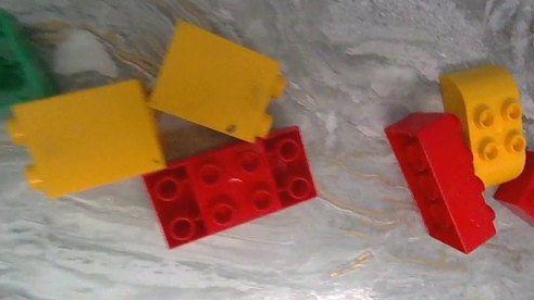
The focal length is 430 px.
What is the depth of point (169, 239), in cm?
16.4
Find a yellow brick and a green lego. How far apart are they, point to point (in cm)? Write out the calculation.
Yellow brick: pixel (218, 84), depth ≈ 15.1 cm
Green lego: pixel (10, 75), depth ≈ 14.3 cm
Offset in the image plane ≈ 6.9 cm
Depth offset = 15.1 - 14.3 = 0.8 cm
Distance = sqrt(offset in the image plane^2 + depth offset^2) = sqrt(6.9^2 + 0.8^2) = 6.9 cm
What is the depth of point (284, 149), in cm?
17.6
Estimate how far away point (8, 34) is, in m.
0.14
